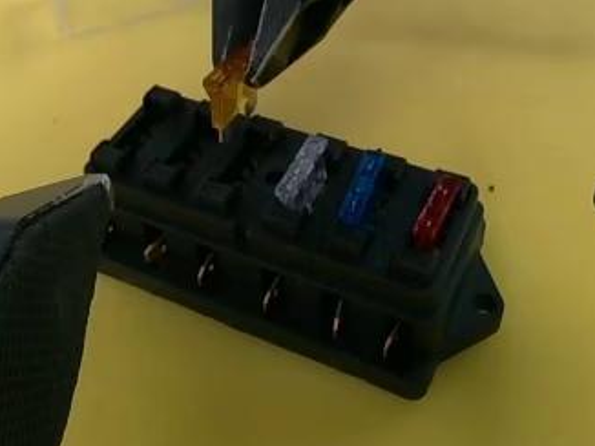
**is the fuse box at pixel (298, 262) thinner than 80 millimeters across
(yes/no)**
Yes.

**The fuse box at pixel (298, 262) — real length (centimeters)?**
10.4 centimeters.

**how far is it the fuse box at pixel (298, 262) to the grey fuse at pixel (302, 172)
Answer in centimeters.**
2.0 centimeters.

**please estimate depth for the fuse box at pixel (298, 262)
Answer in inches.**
6.2 inches.

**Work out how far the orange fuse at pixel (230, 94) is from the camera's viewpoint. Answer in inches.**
5.8 inches.

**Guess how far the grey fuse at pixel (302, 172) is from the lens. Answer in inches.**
6.4 inches.

